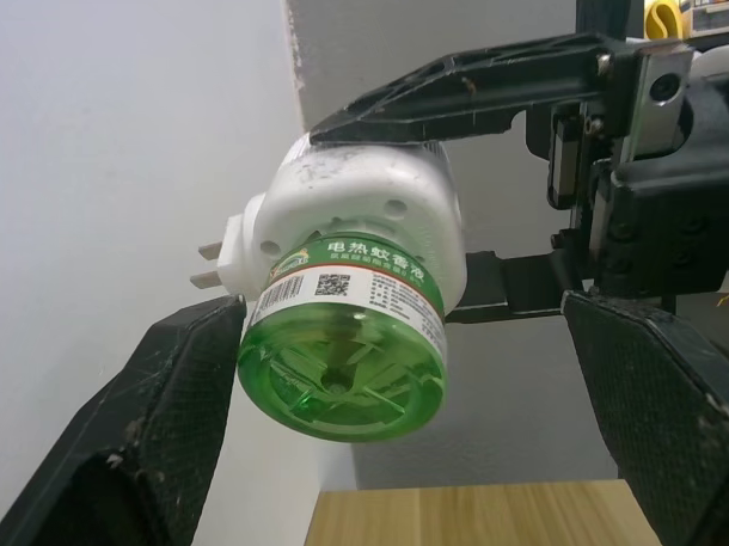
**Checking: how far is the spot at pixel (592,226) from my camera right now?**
It's about 12.9 cm away.

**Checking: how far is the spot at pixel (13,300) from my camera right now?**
It's about 16.4 cm away.

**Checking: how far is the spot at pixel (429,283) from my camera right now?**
It's about 9.8 cm away.

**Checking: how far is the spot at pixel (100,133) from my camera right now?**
It's about 21.7 cm away.

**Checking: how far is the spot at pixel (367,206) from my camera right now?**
It's about 10.5 cm away.

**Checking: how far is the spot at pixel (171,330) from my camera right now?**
It's about 7.7 cm away.

